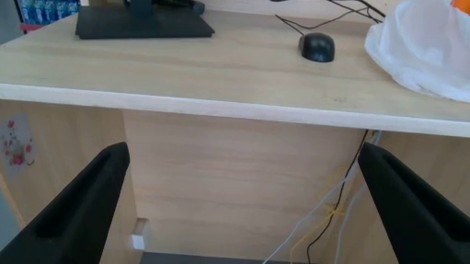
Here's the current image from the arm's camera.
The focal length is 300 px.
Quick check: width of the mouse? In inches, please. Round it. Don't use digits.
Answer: Two inches.
